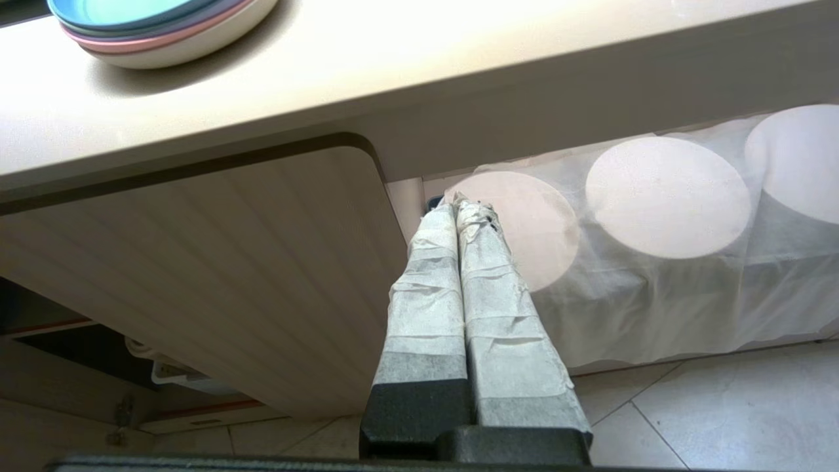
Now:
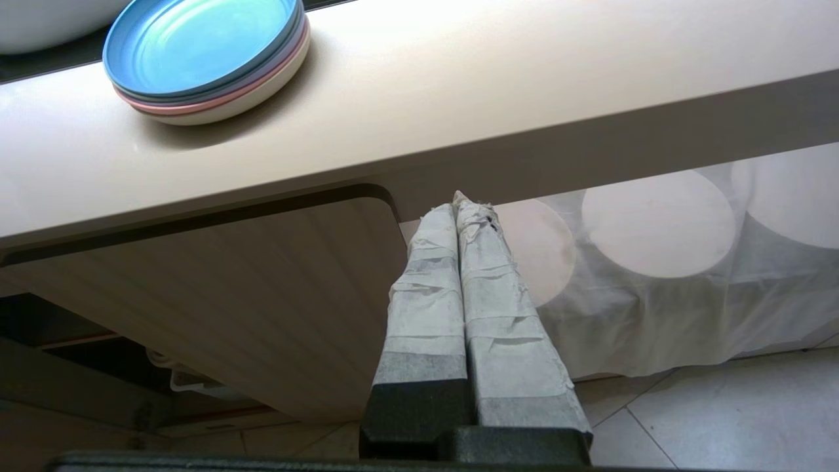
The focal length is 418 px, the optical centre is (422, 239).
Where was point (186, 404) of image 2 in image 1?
[171, 398]
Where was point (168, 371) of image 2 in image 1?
[149, 362]
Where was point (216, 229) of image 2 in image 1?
[176, 183]
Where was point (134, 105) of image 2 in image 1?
[79, 42]
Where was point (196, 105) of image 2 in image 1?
[150, 40]
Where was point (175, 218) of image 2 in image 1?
[129, 170]
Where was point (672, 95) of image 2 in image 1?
[699, 18]
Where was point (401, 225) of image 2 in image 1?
[388, 187]
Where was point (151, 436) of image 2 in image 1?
[133, 431]
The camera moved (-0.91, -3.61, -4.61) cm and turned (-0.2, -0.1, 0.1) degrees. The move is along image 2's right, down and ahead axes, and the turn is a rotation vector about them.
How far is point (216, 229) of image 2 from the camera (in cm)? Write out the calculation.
Same point in image 1: (176, 183)
Lens distortion: small
Without the rotation = (176, 183) rotated by (0.2, 0.1, -0.1) degrees = (177, 182)
Parallax in y = 182 − 229 = -47 px
Pixels from centre = 182 − 239 = -57 px
Depth = (focal length × move down − pixels from centre × move ahead) ÷ parallax = (418 × (-3.61) − (-57) × (-4.61)) ÷ (-47) = (-1508.98 − 262.77) ÷ (-47) = -1771.75 ÷ (-47) = 37.7 cm
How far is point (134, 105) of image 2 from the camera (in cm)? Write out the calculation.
Same point in image 1: (79, 42)
Lens distortion: too large to triangulate
Estimated depth ≈ 37.2 cm
